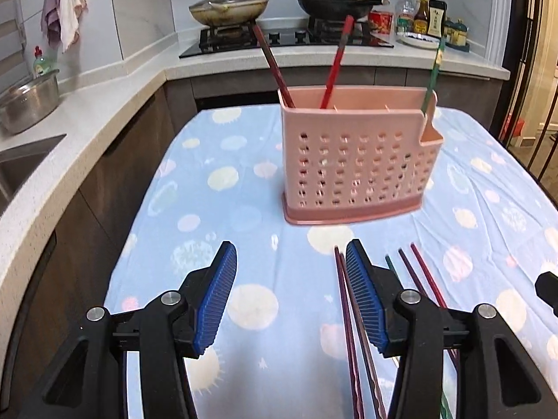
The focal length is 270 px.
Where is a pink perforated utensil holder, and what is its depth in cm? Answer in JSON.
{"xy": [355, 158], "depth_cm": 26.4}
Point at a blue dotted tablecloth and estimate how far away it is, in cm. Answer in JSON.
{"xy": [245, 197], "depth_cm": 35.5}
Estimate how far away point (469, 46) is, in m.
0.988
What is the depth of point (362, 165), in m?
0.270
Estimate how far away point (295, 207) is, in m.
0.308
